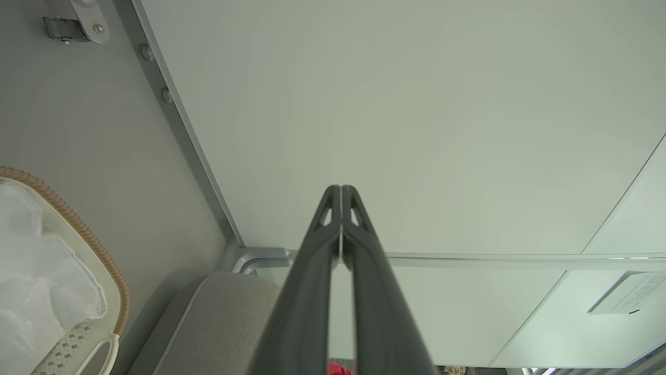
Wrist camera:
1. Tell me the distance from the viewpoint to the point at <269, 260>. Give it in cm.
91.5 cm
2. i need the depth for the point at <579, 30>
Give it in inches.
16.9 in
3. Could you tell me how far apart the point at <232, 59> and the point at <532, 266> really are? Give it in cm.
103.9 cm
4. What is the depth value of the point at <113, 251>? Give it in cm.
50.0 cm
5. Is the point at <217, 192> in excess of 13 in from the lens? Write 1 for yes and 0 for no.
1
